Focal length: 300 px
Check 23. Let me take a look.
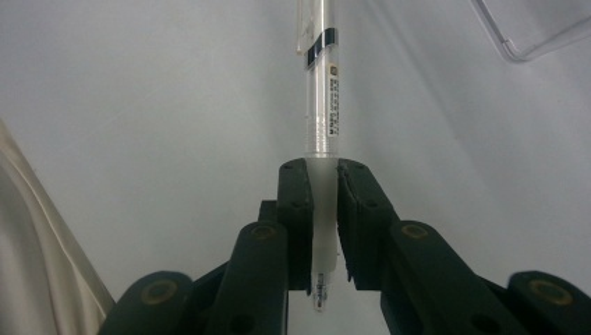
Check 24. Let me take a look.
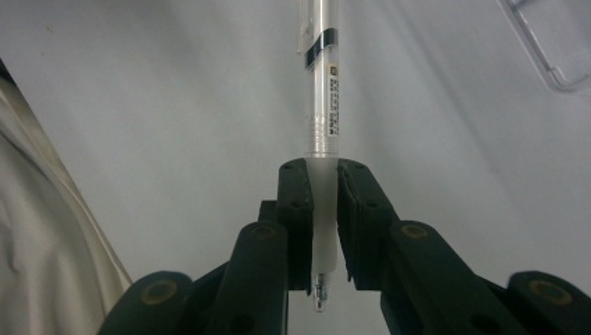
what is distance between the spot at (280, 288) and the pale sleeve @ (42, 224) roughly 19.4cm
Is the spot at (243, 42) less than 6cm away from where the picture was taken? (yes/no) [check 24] no
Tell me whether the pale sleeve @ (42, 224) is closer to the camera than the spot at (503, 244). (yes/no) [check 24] no
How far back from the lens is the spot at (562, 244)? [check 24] roughly 13.5cm
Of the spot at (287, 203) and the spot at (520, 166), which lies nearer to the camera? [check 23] the spot at (287, 203)
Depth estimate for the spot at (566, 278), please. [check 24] roughly 13.6cm
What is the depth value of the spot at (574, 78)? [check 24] roughly 12.7cm
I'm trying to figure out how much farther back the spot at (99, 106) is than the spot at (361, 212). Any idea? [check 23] roughly 8.6cm
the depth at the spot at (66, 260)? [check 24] roughly 17.9cm
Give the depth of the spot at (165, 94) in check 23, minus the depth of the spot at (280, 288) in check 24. 10.2cm
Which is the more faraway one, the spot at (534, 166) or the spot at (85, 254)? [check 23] the spot at (85, 254)
